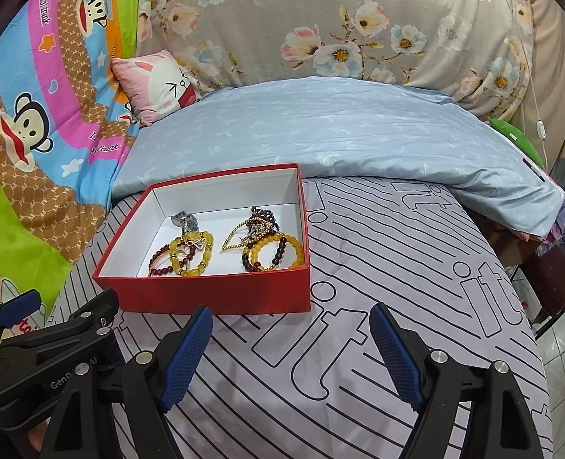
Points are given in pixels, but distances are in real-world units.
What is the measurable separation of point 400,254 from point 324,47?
1003 millimetres

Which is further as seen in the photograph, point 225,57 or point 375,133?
point 225,57

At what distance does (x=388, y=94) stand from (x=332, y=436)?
3.450 ft

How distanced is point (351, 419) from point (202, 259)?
0.237 meters

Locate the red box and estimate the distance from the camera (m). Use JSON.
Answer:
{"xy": [220, 292], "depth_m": 0.197}

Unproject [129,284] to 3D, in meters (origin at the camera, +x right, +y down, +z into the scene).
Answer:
(-0.146, 0.049, 0.192)

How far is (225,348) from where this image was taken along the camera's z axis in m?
0.200

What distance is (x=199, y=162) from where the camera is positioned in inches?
16.63

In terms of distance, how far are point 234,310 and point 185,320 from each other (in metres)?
0.058

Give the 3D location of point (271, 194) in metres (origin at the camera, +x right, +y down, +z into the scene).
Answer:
(-0.016, -0.051, 0.344)

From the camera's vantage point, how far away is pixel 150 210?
324 millimetres

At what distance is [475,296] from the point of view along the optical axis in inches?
7.87

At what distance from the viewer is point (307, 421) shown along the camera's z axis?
0.146 metres

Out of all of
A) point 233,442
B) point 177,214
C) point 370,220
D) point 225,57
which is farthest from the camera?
point 225,57

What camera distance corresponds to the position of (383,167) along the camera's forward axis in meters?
0.374

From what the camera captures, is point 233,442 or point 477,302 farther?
point 477,302

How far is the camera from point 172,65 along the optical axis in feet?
2.623

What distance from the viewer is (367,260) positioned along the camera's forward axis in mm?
261
